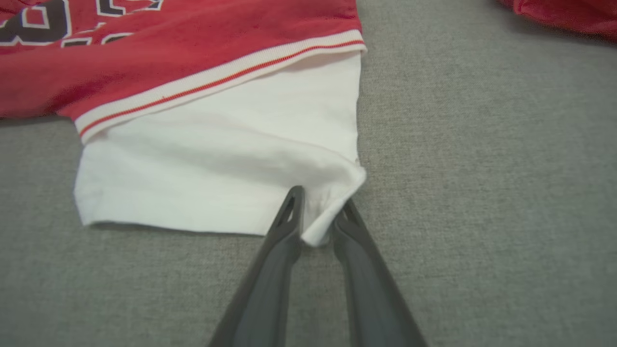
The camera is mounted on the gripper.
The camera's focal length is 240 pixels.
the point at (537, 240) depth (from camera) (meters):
0.093
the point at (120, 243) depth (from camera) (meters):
0.106
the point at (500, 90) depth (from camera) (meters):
0.127
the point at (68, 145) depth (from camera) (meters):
0.132
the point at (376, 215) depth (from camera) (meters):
0.101
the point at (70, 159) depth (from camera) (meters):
0.127
